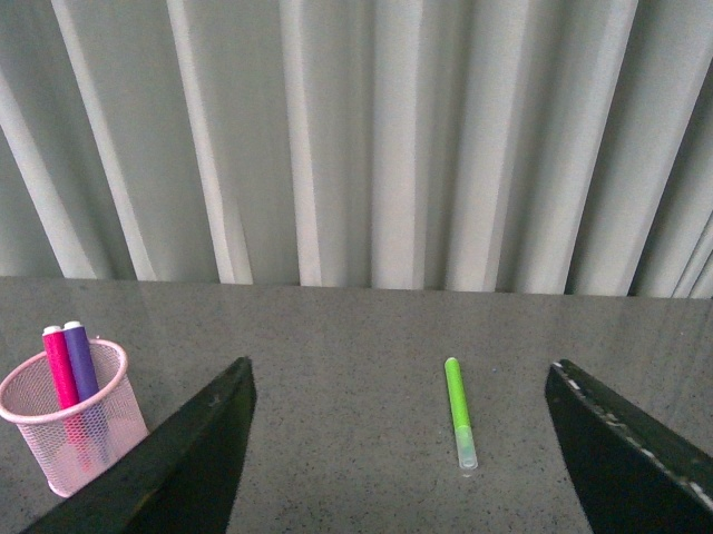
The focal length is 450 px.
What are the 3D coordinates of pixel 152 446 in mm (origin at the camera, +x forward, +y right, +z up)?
(71, -33, -28)

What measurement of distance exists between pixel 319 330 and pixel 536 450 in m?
0.280

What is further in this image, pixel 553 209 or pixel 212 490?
pixel 553 209

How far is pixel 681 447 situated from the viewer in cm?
7.0

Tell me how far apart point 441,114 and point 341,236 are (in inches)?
8.35

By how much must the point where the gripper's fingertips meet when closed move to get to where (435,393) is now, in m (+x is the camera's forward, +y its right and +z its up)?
(0.360, 0.073, -0.103)

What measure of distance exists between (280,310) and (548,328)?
35.2cm

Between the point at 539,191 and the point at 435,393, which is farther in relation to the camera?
the point at 539,191

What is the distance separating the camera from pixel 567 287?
657 mm

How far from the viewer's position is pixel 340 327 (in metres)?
0.569

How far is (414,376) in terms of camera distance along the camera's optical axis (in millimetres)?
483

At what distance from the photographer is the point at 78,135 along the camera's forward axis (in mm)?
610

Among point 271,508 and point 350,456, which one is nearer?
point 271,508

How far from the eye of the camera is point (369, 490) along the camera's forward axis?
0.367 metres

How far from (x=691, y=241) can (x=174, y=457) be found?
0.689 meters

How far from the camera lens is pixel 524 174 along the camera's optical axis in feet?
1.942

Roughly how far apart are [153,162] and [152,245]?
123 millimetres

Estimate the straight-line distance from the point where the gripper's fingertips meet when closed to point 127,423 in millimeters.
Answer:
345

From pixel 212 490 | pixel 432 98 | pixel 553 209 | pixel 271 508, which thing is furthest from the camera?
pixel 553 209

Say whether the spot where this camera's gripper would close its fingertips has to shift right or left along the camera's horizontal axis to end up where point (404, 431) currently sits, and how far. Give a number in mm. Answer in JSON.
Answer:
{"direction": "right", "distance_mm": 37}

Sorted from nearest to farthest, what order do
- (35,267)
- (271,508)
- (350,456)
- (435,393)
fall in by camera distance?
(271,508)
(350,456)
(435,393)
(35,267)

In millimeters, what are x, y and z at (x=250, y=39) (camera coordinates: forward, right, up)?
(521, -127, 276)

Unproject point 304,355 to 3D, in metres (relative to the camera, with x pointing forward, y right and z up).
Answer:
(0.519, -0.061, -0.097)

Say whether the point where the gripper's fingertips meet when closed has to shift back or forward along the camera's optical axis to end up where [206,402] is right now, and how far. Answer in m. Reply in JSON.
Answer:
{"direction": "back", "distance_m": 0.018}

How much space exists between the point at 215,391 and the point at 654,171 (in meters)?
0.604

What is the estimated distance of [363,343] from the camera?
539 millimetres

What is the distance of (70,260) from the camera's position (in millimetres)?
679
